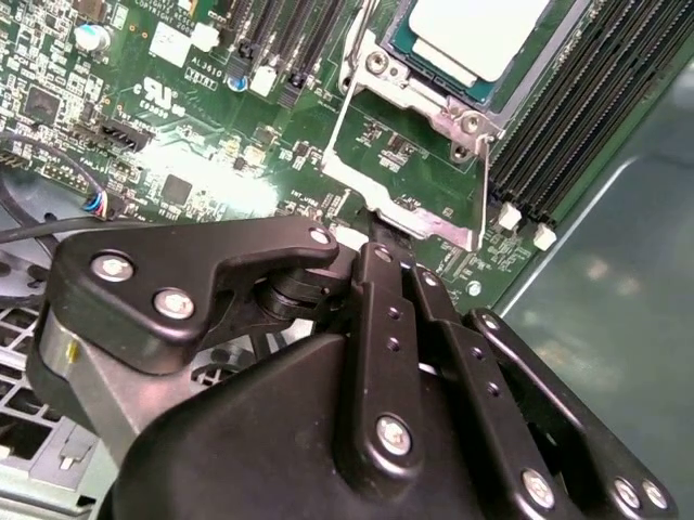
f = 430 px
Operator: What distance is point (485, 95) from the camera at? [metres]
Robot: 0.172 m
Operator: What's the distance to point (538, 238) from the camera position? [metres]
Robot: 0.188 m
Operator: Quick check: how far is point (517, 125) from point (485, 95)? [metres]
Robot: 0.022 m
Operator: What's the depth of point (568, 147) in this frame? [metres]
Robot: 0.185 m
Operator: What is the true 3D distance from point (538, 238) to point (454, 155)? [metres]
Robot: 0.052 m
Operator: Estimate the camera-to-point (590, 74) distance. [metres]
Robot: 0.175 m
